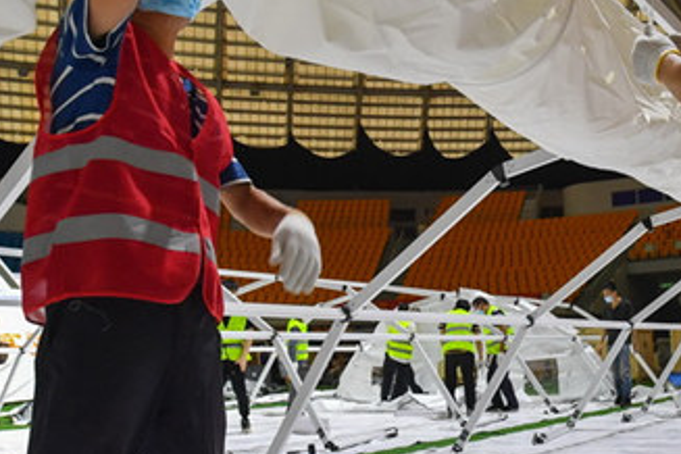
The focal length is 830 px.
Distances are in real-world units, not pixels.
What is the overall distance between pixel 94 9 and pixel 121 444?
774 mm

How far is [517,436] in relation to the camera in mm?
7157

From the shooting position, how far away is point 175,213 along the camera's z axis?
5.72ft

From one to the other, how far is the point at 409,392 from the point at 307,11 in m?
10.1

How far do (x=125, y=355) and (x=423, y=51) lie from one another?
87 centimetres

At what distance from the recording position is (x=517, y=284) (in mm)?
22220

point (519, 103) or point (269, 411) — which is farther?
point (269, 411)

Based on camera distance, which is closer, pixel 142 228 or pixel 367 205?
pixel 142 228

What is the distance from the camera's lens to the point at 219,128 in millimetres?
1968

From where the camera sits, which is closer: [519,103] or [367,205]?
[519,103]

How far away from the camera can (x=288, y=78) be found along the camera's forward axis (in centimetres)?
2296

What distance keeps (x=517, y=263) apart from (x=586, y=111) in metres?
21.1

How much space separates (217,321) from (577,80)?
4.10ft

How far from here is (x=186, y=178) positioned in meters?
1.77

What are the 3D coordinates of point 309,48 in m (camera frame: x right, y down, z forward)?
(-0.05, -0.36, 1.71)

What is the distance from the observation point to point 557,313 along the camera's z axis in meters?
15.8

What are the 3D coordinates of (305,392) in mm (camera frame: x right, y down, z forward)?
(-147, 819, 4248)

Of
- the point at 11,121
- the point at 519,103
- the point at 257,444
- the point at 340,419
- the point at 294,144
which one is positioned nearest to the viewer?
the point at 519,103

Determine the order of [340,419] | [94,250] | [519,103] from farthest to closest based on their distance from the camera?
[340,419]
[519,103]
[94,250]

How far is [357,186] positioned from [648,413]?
19.7 meters

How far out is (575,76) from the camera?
7.79 feet

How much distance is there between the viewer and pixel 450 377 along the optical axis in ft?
34.2

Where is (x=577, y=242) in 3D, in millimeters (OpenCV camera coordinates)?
(6648, 443, 22431)
